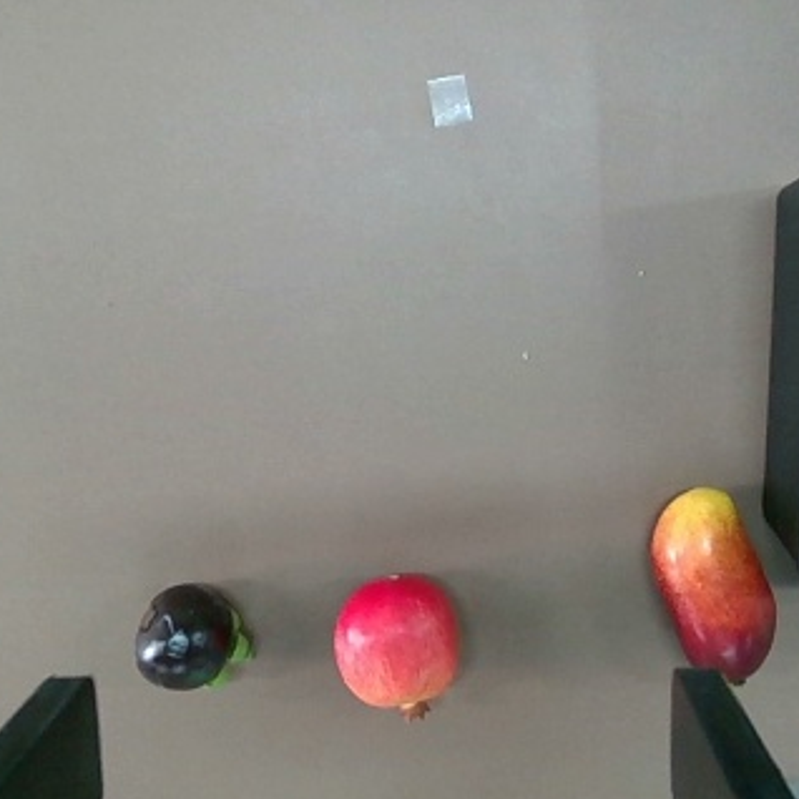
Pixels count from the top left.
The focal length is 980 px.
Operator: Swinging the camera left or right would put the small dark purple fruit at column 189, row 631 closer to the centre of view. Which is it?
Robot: left
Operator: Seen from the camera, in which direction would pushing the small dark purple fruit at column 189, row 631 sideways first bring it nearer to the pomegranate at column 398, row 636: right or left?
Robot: right
